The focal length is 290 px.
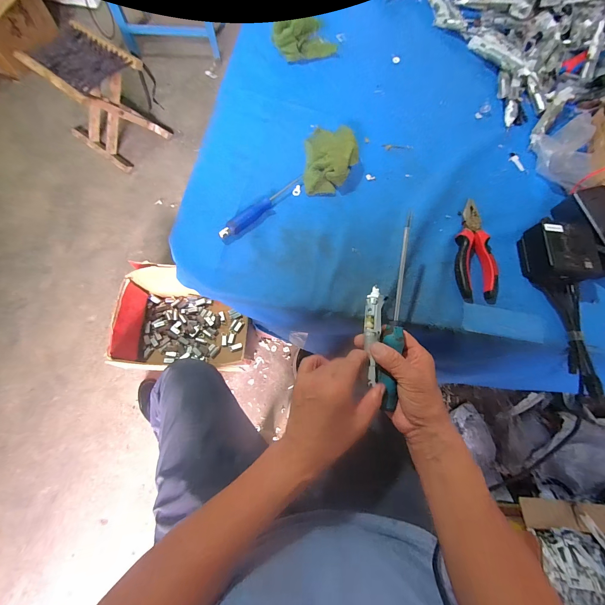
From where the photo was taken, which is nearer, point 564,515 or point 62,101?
point 564,515

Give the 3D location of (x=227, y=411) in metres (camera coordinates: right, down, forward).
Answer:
(-0.131, 0.191, 0.500)

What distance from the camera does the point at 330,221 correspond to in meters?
0.438

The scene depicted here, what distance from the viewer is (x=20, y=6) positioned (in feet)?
4.028

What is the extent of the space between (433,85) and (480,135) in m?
0.140

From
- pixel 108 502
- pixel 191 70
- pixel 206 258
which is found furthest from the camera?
pixel 191 70

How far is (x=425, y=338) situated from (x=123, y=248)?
1079 millimetres

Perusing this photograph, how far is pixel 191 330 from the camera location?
98.1 centimetres

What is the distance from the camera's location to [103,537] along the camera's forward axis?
0.791 meters

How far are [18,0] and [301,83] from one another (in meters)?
1.639

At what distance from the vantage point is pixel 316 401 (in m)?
0.294

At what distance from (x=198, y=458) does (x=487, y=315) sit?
45.6cm

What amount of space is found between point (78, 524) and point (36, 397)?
386mm

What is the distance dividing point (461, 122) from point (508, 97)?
0.340 feet

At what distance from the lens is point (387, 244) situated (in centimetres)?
42.8

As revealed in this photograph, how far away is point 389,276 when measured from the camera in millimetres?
405

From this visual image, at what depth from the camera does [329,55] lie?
21.89 inches

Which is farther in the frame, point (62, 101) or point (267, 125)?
point (62, 101)

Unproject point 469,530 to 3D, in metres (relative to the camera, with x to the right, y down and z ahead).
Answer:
(0.165, 0.226, 0.283)

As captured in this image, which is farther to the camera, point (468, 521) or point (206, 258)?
point (206, 258)

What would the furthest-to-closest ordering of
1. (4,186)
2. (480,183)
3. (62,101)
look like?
(62,101), (4,186), (480,183)

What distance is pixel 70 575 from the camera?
29.51 inches

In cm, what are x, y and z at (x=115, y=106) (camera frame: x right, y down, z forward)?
(-70.4, -73.9, 107.8)
